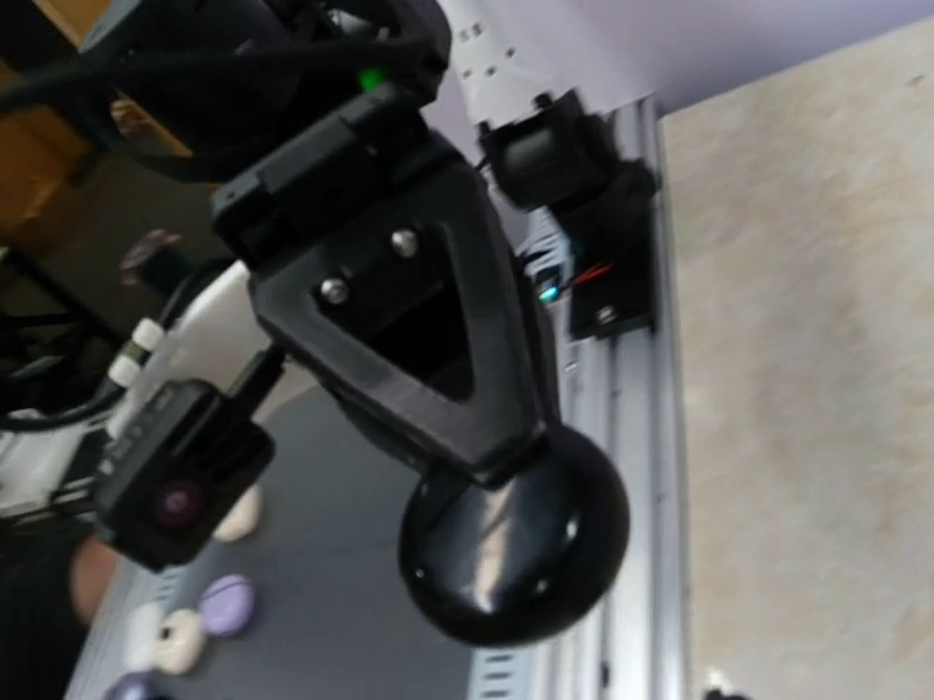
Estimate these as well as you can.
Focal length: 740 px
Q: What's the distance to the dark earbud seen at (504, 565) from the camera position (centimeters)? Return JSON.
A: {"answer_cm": 13.3}
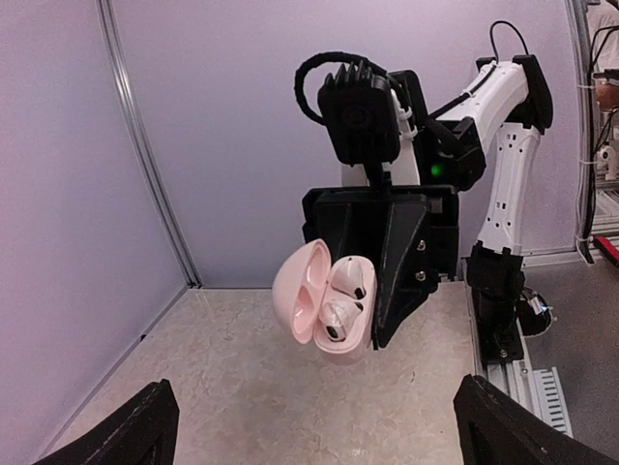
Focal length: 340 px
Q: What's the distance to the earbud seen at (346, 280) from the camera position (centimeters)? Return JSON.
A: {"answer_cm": 14.7}
